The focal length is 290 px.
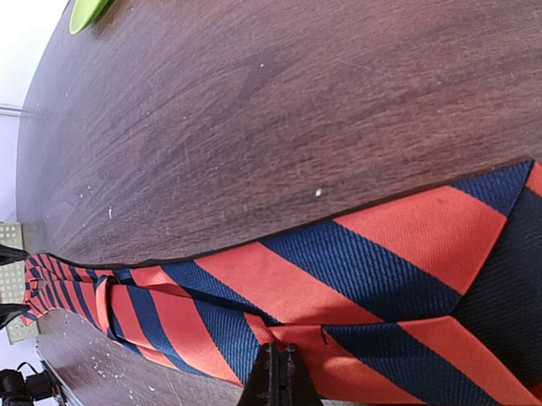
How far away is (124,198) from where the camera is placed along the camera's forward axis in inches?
6.42

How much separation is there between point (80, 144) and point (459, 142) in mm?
274

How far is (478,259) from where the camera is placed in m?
0.061

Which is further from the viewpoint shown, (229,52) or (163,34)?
(163,34)

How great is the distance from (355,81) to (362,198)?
0.123ft

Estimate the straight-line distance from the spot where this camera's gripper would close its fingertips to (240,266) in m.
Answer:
0.036

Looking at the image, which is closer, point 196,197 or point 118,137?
point 196,197

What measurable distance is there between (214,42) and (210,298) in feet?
0.379

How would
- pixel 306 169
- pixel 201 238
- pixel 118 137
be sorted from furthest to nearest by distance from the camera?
pixel 118 137 → pixel 201 238 → pixel 306 169

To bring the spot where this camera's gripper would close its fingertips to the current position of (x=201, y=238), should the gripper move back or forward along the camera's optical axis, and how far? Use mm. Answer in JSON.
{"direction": "forward", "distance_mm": 31}

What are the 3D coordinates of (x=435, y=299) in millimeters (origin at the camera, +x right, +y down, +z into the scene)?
(44, 27, 67)

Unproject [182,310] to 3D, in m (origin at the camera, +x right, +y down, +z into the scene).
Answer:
(-0.041, 0.049, 0.117)

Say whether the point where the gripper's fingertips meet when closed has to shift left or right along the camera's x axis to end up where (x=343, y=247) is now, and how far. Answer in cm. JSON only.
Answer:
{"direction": "right", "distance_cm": 1.8}

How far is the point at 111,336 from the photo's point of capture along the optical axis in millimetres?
148

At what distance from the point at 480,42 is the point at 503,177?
41 mm

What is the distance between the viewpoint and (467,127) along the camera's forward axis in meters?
0.066

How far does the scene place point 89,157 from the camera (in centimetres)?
20.2

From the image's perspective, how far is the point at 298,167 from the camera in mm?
96

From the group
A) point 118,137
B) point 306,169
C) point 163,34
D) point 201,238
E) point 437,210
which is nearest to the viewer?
point 437,210

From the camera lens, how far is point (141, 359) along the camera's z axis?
6.34 inches

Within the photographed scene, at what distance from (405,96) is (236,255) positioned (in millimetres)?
80

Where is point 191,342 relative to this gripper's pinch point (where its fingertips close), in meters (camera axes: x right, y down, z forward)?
(-0.038, 0.006, 0.018)

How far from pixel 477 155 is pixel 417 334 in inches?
2.06

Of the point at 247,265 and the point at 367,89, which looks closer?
the point at 367,89

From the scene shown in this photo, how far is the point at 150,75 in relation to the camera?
150mm

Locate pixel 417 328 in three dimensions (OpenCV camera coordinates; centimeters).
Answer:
(3.9, 3.5, 6.8)

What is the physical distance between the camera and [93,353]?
0.723 feet
